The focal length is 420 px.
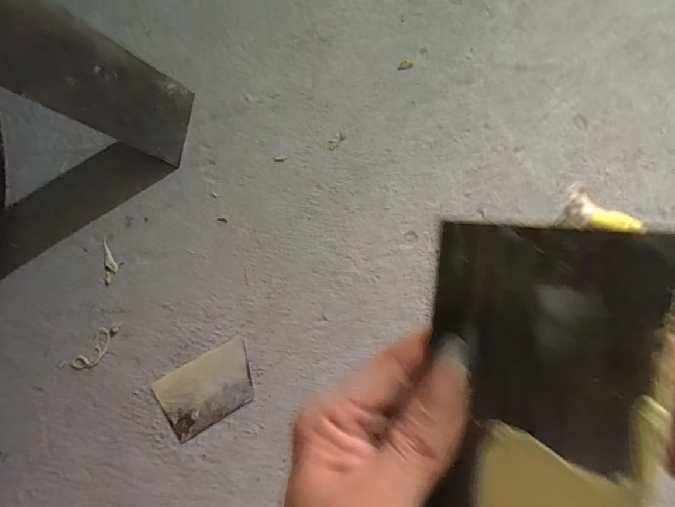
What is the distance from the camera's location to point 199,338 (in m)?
0.480

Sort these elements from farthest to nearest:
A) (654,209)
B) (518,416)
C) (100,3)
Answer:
(100,3), (654,209), (518,416)

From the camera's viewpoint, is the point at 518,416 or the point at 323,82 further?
the point at 323,82

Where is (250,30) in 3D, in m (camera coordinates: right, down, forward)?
(-0.115, -0.295, 0.560)

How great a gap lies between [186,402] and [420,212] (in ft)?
1.116

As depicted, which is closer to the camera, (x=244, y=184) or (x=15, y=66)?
(x=15, y=66)

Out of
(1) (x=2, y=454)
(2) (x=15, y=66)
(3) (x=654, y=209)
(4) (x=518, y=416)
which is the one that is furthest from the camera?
(3) (x=654, y=209)

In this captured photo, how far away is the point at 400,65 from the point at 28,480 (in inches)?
24.89

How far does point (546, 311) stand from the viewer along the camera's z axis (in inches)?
5.14

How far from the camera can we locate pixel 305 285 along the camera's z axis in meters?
0.492

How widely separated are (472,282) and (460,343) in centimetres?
2.3

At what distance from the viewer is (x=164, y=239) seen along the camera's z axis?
507mm

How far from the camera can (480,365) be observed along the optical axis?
0.146 metres

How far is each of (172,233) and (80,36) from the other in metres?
0.221

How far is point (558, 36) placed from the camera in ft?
1.761

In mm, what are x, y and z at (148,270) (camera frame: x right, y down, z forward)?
(-223, 20, 498)

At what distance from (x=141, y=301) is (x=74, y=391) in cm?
11.6

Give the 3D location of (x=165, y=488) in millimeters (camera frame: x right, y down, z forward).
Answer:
(-182, 248, 447)

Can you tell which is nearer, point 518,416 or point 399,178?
point 518,416

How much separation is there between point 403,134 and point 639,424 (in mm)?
455

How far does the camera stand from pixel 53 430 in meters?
0.457

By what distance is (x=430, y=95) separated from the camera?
1.738ft

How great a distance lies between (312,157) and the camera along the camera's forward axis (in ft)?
1.704
